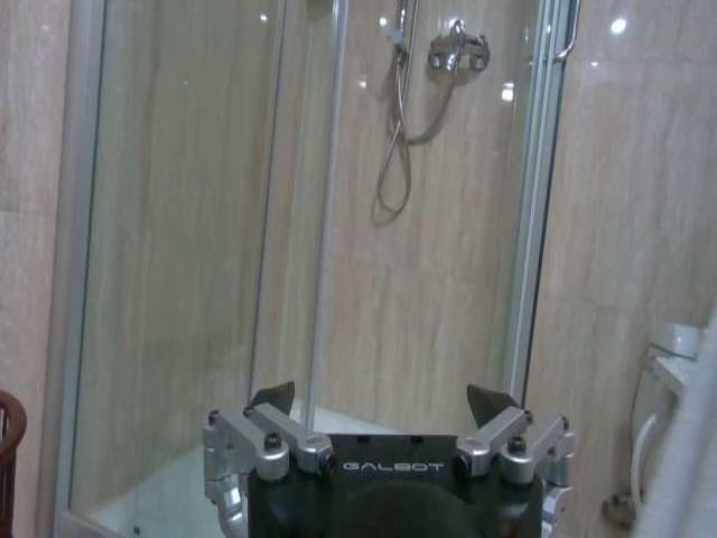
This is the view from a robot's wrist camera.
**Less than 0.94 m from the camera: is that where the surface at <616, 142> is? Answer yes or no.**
No

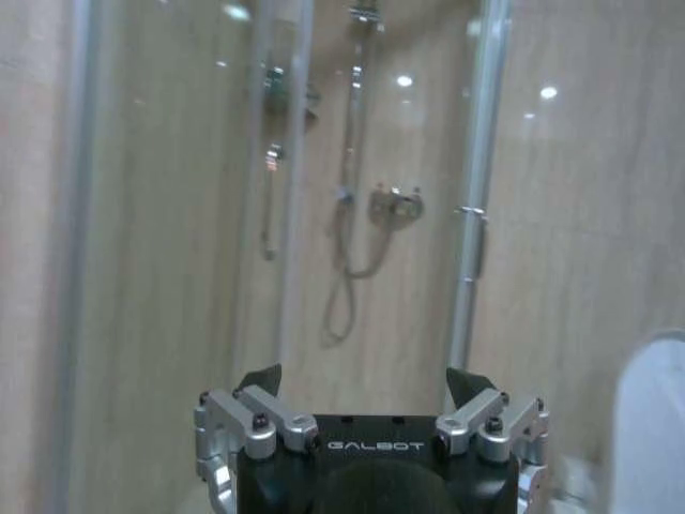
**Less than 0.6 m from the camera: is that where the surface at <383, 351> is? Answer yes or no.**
No

